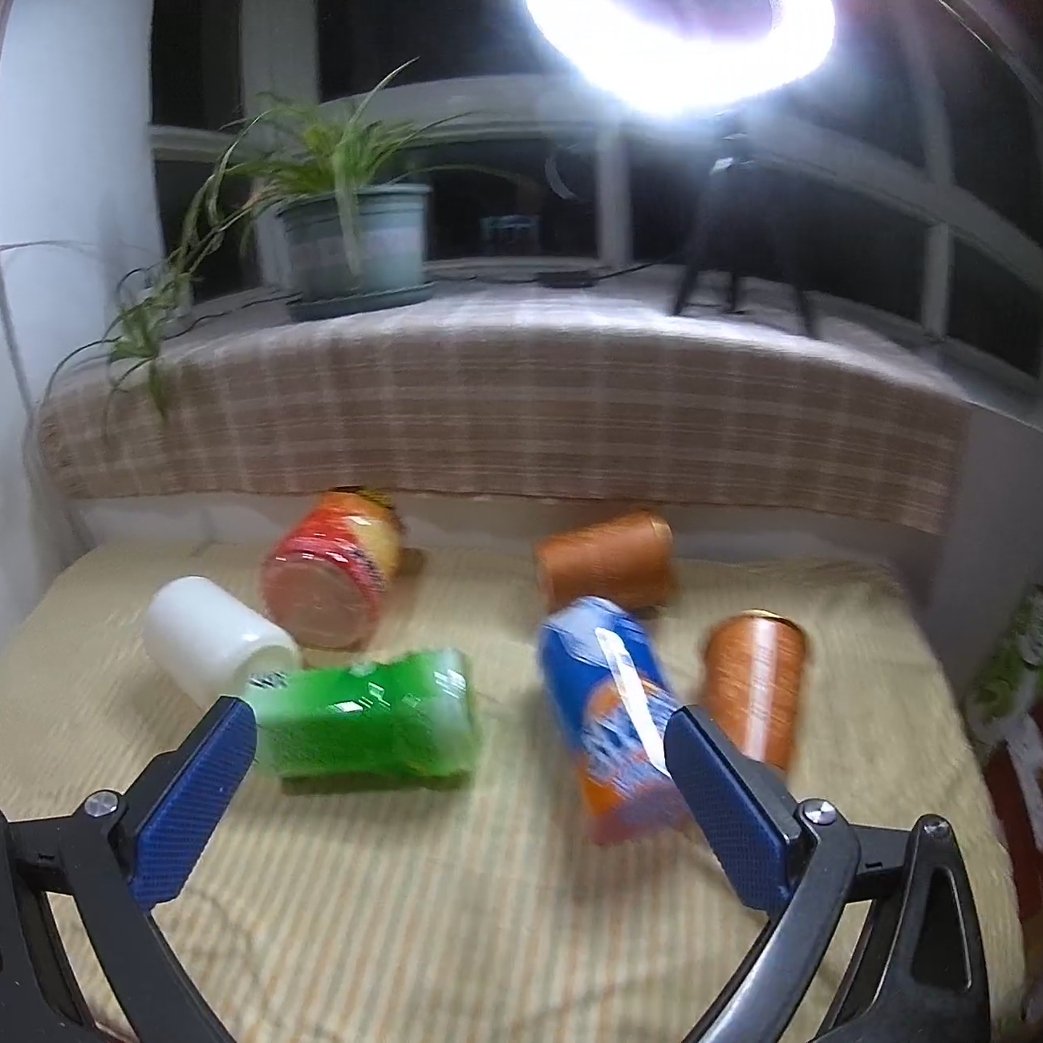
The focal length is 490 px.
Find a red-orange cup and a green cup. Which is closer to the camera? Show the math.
Red-orange cup: pixel (330, 581), depth ~ 30.6 cm
Green cup: pixel (367, 722), depth ~ 22.4 cm
Comparison: 22.4 < 30.6
Answer: green cup
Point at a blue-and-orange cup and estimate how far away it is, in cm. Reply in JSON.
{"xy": [621, 722], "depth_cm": 20.4}
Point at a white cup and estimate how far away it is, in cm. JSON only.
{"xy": [212, 643], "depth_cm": 25.6}
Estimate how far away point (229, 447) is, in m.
0.389
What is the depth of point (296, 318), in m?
0.401
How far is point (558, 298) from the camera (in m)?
0.382
